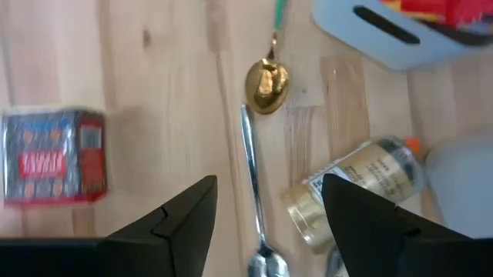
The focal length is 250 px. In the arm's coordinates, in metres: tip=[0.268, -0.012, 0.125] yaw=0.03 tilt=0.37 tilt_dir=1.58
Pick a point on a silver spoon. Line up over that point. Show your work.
Silver spoon: at (267, 265)
Where the gripper would land: (258, 162)
Gap right in the picture ≈ 0.008 m
Gap up in the picture ≈ -0.096 m
Picture right, in the arm's axes = (cos(yaw), sin(yaw)) = (cos(0.03), sin(0.03)) = (1.000, 0.030)
Picture up, in the arm's axes = (-sin(yaw), cos(yaw)) = (-0.030, 1.000)
Move = gap right * picture right + gap up * picture up = 0.008 * (1.000, 0.030) + (-0.096) * (-0.030, 1.000) = (0.011, -0.096) m
Goal = tip + move = (0.268, -0.012) + (0.011, -0.096) = (0.279, -0.108) m
Distance to move = sqrt(0.011^2 + (-0.096)^2) = 0.097 m
Lined up already (within 0.02 m)? 0.097 >= 0.02, so no
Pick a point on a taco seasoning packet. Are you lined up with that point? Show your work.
Taco seasoning packet: at (51, 138)
Where the gripper would land: (258, 162)
Gap right in the picture ≈ -0.171 m
Gap up in the picture ≈ 0.024 m
Picture right, in the arm's axes = (cos(yaw), sin(yaw)) = (cos(0.03), sin(0.03)) = (1.000, 0.030)
Picture up, in the arm's axes = (-sin(yaw), cos(yaw)) = (-0.030, 1.000)
Move = gap right * picture right + gap up * picture up = -0.171 * (1.000, 0.030) + 0.024 * (-0.030, 1.000) = (-0.172, 0.019) m
Goal = tip + move = (0.268, -0.012) + (-0.172, 0.019) = (0.096, 0.007) m
Distance to move = sqrt((-0.172)^2 + 0.019^2) = 0.173 m
Lined up (within 0.02 m)? 0.173 >= 0.02, so no
